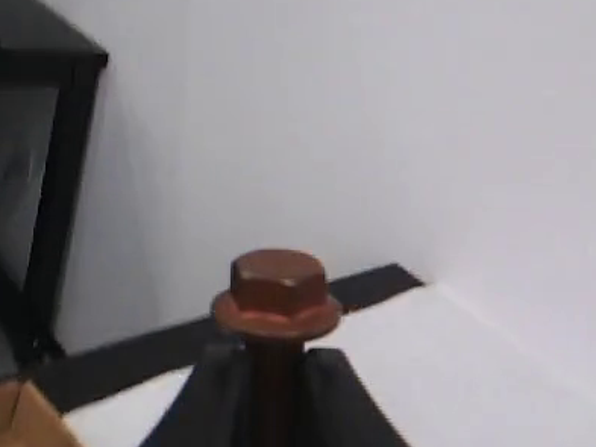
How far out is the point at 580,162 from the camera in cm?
80.8

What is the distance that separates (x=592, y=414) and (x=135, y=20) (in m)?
0.97

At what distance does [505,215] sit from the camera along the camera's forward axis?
34.68 inches

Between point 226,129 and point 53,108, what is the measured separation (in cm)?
46.7

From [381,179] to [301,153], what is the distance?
14.8cm

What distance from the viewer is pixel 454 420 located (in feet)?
2.40

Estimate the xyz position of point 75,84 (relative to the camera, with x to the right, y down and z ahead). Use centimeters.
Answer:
(-42.7, -26.7, 141.1)

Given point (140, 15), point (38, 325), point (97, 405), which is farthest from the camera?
point (38, 325)

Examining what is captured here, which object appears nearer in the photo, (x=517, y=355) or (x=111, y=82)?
(x=517, y=355)

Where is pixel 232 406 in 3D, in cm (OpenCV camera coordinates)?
(-0.8, 2.3, 9.5)

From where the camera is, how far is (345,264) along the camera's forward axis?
1.07 metres

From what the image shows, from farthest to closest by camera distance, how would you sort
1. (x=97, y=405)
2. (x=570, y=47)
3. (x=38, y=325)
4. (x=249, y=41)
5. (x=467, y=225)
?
(x=38, y=325), (x=249, y=41), (x=467, y=225), (x=570, y=47), (x=97, y=405)

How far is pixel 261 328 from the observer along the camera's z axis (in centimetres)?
10.6

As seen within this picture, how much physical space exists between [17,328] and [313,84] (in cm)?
101.0

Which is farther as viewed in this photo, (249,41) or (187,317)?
(187,317)

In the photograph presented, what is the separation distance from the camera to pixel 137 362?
0.67 m

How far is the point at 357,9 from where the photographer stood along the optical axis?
38.34 inches

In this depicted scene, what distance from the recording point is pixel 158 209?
1.36m

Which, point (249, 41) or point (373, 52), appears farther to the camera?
point (249, 41)

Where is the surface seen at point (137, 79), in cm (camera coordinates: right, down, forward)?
(-29.4, -26.4, 135.2)

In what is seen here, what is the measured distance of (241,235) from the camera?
1.21 m

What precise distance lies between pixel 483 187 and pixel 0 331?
1.25 meters

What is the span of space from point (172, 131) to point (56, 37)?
337mm
